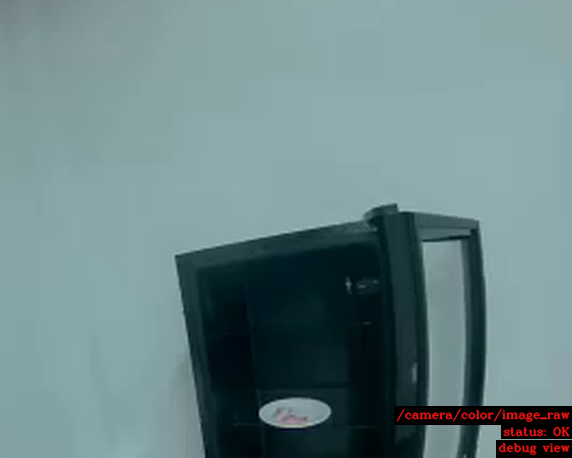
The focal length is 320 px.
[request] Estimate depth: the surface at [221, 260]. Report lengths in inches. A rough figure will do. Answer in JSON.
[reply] {"estimate_in": 24}
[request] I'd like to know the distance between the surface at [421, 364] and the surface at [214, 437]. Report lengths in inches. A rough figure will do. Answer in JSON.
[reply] {"estimate_in": 17}
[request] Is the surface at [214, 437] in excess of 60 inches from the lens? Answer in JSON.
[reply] {"estimate": false}
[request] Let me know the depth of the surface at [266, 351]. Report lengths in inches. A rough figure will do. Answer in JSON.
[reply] {"estimate_in": 35}
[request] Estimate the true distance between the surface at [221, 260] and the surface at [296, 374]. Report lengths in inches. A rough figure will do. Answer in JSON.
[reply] {"estimate_in": 18}
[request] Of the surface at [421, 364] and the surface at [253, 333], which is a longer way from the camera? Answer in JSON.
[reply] {"estimate": "surface at [253, 333]"}
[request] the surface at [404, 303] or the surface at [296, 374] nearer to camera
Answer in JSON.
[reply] {"estimate": "surface at [404, 303]"}
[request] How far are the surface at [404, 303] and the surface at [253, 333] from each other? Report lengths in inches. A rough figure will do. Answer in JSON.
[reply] {"estimate_in": 19}
